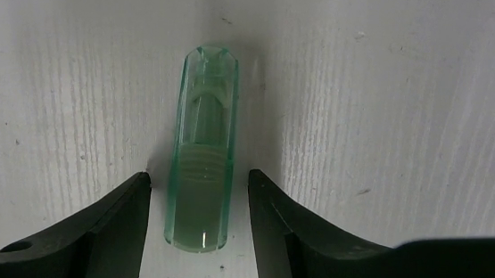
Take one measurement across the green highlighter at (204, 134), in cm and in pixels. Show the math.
Real span: about 8.2 cm
Edge pixels: (194, 252), (212, 48)
Apparent span = sqrt((212 - 194)^2 + (252 - 48)^2) = 205 px
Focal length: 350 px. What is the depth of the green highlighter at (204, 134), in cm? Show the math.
Depth = focal length * real span / apparent span = 350 * 8.2 / 205 = 14.0 cm
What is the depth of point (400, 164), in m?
0.145
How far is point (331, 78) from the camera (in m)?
0.136
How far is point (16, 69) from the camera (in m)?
0.140
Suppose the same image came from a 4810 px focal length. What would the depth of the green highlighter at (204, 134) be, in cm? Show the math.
Depth = focal length * real span / apparent span = 4810 * 8.2 / 205 = 192.4 cm
